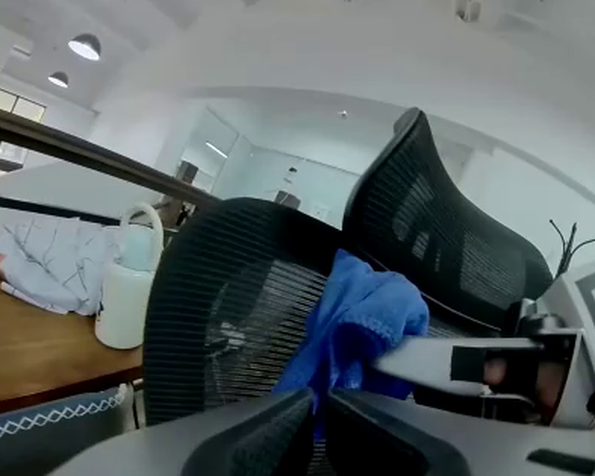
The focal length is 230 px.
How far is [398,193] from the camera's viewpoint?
0.153 metres

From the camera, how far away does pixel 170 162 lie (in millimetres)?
3199

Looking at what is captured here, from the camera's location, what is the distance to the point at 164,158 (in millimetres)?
3106

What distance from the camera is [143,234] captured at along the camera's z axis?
0.297 m

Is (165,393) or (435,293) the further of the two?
(435,293)

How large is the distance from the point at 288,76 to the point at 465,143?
5.166ft

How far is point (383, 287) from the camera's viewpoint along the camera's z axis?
0.128 meters

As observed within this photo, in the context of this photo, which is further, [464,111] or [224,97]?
[224,97]

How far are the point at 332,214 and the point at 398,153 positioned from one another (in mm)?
3599

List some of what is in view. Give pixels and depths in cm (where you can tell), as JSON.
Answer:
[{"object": "mesh", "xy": [229, 305]}, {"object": "cloth", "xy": [358, 328], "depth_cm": 11.0}]

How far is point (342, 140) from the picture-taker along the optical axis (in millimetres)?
3381

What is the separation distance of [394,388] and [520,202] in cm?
167.1

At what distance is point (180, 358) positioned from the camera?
121 millimetres

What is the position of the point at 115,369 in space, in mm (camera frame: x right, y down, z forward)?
(-258, 168, 241)

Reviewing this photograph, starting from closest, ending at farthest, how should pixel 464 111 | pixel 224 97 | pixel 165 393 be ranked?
pixel 165 393, pixel 464 111, pixel 224 97

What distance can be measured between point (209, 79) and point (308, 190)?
217.5 centimetres

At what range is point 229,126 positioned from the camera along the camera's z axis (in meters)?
3.877

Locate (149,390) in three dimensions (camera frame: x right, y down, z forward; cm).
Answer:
(-9.3, 8.7, 10.7)
